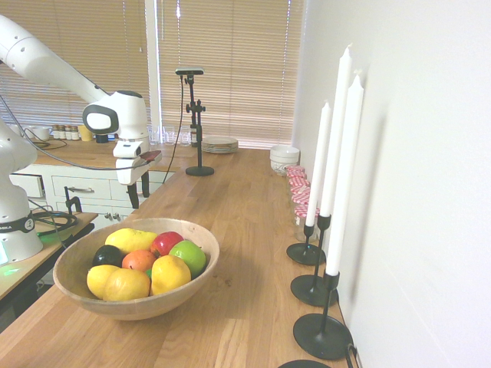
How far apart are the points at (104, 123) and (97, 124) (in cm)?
2.3
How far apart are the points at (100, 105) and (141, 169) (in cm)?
21.6
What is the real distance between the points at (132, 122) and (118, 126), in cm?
4.3
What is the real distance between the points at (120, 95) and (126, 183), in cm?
24.7
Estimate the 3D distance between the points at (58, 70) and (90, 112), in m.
0.162
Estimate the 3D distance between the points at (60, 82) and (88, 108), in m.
0.148
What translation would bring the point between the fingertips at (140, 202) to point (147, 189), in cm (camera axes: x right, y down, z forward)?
1.4, -4.0, 2.7
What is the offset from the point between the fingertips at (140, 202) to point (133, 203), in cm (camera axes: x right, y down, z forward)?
-0.3, 0.2, -5.3
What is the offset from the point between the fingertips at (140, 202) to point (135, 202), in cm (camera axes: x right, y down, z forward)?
0.2, -0.1, -5.5
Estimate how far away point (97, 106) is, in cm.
84.1
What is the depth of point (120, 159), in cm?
85.2
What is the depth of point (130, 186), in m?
0.906
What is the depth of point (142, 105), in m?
0.863
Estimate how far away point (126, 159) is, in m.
0.852
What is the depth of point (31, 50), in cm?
79.2
